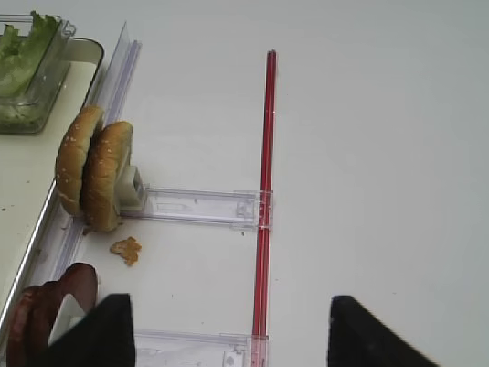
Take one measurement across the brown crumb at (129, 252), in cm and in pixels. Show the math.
Actual size ≈ 2.4 cm
Endpoints: (118, 241), (137, 260)
Apparent size = √((137 - 118)² + (260 - 241)²) = 27 px
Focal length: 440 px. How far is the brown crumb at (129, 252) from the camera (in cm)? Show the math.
Distance from the camera = focal length · actual size / apparent size = 440 · 2.4 / 27 = 39.1 cm
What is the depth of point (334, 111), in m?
0.475
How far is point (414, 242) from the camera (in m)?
0.384
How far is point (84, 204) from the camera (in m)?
0.344
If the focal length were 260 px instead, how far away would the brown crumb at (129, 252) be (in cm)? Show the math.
Distance from the camera = focal length · actual size / apparent size = 260 · 2.4 / 27 = 23.1 cm
